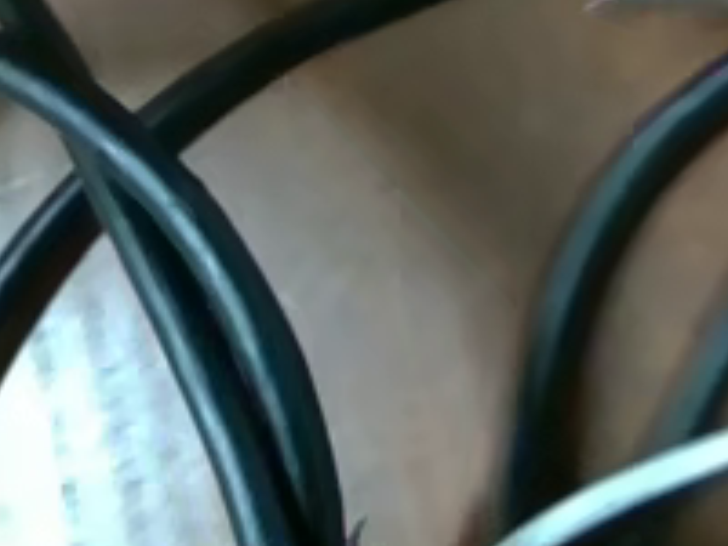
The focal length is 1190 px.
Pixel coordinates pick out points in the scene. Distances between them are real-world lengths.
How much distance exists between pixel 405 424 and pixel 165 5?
0.171 ft

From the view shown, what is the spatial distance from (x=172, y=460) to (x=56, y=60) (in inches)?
1.73

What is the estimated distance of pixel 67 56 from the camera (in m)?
0.124

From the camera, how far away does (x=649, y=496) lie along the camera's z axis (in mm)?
118

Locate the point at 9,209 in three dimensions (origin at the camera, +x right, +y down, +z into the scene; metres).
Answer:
(-0.040, -0.007, 0.130)

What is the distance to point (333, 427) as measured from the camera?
12.3 centimetres

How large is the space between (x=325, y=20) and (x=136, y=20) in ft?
0.070

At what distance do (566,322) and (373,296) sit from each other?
2.0 cm

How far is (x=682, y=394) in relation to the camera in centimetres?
11.8

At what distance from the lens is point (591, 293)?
120 millimetres

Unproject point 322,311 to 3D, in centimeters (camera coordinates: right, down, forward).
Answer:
(-0.5, 0.4, 12.4)

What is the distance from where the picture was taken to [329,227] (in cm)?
12.4

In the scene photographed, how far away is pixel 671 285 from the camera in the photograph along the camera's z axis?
11.8cm

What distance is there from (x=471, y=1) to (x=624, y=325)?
0.119ft

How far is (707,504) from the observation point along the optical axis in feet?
0.384

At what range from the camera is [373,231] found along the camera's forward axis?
12.3 centimetres

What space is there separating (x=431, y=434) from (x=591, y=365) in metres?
0.017

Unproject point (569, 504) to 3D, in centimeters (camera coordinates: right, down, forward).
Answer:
(2.0, 2.3, 11.9)
